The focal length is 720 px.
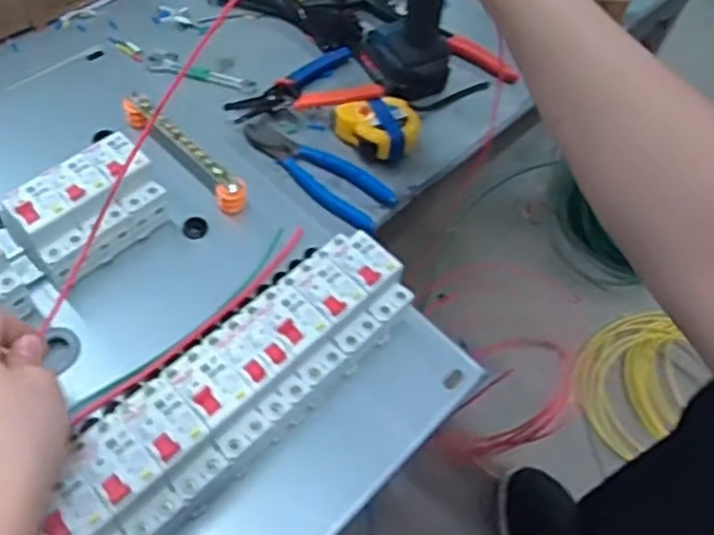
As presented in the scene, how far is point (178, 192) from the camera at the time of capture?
63.1 cm

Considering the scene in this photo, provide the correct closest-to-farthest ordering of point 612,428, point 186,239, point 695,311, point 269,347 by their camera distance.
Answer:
1. point 695,311
2. point 269,347
3. point 186,239
4. point 612,428

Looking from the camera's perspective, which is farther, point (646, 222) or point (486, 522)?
point (486, 522)

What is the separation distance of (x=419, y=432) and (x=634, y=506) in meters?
0.154

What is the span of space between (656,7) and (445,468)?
2.258 ft

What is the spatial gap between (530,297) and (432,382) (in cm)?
64.1

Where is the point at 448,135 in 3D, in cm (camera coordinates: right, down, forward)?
(9.4, -13.8, 74.2)

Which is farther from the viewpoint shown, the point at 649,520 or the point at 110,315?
the point at 110,315

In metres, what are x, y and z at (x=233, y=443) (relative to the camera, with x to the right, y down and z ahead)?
(-0.080, 0.112, 0.485)

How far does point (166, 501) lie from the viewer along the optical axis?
0.462 meters

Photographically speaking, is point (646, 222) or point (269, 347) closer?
point (646, 222)

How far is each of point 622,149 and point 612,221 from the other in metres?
0.047

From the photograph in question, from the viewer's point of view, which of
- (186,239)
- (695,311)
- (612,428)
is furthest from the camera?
(612,428)

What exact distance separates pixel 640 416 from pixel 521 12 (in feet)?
2.772

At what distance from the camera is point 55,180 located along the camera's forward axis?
553 millimetres

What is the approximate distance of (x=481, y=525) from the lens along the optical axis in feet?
3.214

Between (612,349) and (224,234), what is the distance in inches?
28.89

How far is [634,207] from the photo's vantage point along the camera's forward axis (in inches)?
16.58

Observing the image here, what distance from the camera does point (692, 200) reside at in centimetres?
39.6

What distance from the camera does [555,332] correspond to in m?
1.148

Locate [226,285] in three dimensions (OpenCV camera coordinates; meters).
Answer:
(-0.114, 0.014, 0.637)

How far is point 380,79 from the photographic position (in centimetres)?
77.0

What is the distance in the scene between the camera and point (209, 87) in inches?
29.13
